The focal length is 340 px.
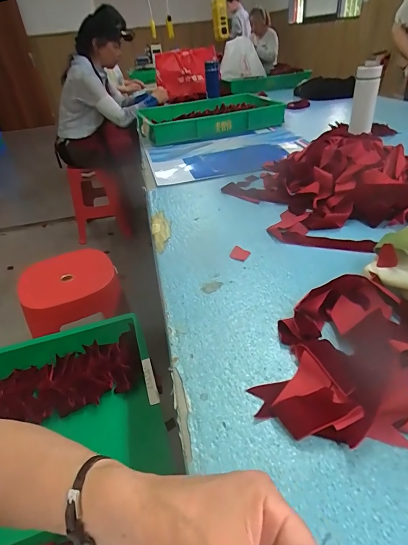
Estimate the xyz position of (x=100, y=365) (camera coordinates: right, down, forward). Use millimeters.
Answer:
(-218, 195, 710)

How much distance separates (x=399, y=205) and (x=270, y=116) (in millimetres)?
826

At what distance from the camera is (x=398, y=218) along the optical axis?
626 mm

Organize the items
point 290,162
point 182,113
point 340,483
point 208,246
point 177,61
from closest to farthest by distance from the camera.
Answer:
point 340,483
point 208,246
point 290,162
point 182,113
point 177,61

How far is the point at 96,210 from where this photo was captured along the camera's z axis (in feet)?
7.289

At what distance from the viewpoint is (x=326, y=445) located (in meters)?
0.323

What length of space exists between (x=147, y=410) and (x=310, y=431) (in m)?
0.424

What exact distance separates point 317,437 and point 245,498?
162mm

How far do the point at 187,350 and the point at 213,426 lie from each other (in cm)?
11.1

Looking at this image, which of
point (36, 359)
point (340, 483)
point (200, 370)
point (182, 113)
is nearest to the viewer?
point (340, 483)

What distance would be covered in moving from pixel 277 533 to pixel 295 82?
2.207 metres

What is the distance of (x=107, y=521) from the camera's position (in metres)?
0.199

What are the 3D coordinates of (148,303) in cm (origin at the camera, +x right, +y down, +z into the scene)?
(-35.6, 20.1, 216.8)

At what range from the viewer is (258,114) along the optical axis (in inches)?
49.99

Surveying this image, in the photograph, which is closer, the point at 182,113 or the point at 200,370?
the point at 200,370

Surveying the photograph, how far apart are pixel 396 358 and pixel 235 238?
36.0 centimetres

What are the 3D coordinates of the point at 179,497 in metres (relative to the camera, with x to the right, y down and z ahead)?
(-0.014, 0.126, 0.189)

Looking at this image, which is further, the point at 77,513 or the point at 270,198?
the point at 270,198

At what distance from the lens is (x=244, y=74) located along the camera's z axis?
2.085 m

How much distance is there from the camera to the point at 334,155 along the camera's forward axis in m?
0.762

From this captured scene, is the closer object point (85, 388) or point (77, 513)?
point (77, 513)

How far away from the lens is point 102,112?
1719mm

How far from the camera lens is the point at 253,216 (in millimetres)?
730
